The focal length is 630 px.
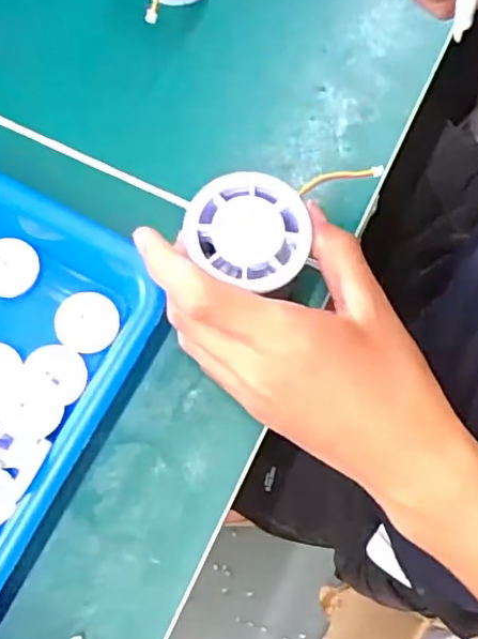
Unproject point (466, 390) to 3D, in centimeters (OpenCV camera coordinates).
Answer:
(12.1, 3.8, 33.3)

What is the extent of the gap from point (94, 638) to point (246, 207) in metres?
0.214

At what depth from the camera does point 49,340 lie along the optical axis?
0.325 m

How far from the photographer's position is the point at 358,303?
0.281 metres

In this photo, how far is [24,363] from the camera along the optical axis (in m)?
0.321

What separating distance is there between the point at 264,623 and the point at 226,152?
2.749 ft

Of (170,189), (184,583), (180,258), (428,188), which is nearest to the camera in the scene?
(180,258)

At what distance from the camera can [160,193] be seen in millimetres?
351

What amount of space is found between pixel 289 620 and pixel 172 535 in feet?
2.521

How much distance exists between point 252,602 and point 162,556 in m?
0.757

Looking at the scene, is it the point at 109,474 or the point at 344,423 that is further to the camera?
the point at 109,474

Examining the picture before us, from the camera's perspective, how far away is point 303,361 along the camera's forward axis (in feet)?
0.851

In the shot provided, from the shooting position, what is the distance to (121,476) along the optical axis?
31.5 cm

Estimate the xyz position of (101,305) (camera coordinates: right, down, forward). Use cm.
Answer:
(-7.1, -0.7, 33.0)

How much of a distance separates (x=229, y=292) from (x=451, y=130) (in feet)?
1.209

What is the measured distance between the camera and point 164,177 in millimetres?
355

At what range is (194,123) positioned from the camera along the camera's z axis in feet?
1.200

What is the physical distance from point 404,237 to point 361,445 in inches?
11.46

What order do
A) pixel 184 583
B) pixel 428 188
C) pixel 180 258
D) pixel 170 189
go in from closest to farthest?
pixel 180 258 < pixel 184 583 < pixel 170 189 < pixel 428 188

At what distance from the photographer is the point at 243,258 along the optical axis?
11.26 inches

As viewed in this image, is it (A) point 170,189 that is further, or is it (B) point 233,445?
(A) point 170,189

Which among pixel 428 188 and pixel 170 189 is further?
pixel 428 188

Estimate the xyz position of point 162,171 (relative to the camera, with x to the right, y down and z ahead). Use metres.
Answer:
(-0.043, -0.082, 0.356)
